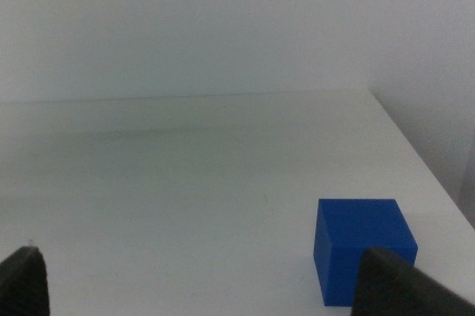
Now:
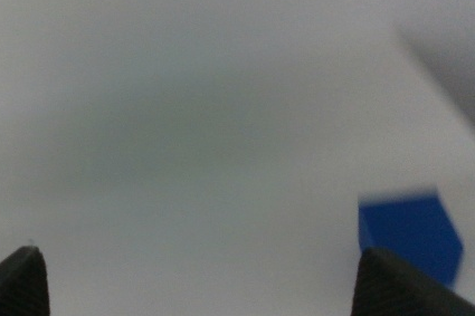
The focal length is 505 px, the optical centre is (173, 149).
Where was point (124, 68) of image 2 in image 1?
[112, 117]
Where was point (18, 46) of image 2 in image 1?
[15, 83]
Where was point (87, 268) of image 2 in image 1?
hidden
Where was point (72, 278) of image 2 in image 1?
hidden
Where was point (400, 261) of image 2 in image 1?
on the gripper
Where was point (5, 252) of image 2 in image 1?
out of view
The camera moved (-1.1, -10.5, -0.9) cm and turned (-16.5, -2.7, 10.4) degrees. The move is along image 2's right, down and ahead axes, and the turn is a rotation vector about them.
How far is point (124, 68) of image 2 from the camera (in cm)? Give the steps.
Same point in image 1: (112, 117)
Lens distortion: small
Corrected for the turn = (112, 117) rotated by (16.5, 2.7, -10.4) degrees = (114, -24)
Shift in y = -24 - 68 = -92 px
Pixels from centre = -24 - 149 = -173 px
Depth = (focal length × move down - pixels from centre × move ahead) / shift = (505 × (-10.5) - (-173) × (-0.9)) / (-92) = (-5302.5 - 155.7) / (-92) = -5458.2 / (-92) = 59.3 cm
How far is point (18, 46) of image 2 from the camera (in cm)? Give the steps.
Same point in image 1: (15, 83)
Lens distortion: small
Corrected for the turn = (15, 83) rotated by (16.5, 2.7, -10.4) degrees = (7, -42)
Shift in y = -42 - 46 = -88 px
Pixels from centre = -42 - 149 = -191 px
Depth = (focal length × move down - pixels from centre × move ahead) / shift = (505 × (-10.5) - (-191) × (-0.9)) / (-88) = (-5302.5 - 171.9) / (-88) = -5474.4 / (-88) = 62.2 cm
